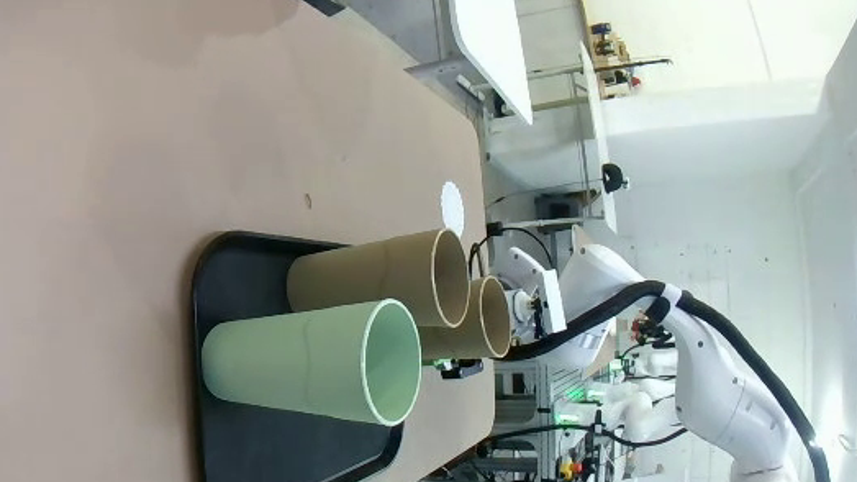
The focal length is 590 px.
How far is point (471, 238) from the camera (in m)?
1.025
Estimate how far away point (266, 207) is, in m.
0.548
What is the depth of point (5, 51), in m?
0.319
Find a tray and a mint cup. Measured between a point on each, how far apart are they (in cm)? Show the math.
Tray: pixel (272, 461), depth ~ 53.3 cm
Mint cup: pixel (344, 363), depth ~ 37.7 cm
Difference across the image ~ 12.8 cm
Depth difference = 53.3 - 37.7 = 15.6 cm
Total distance = sqrt(difference across the image**2 + depth difference**2) = sqrt(12.8**2 + 15.6**2) = 20.2 cm
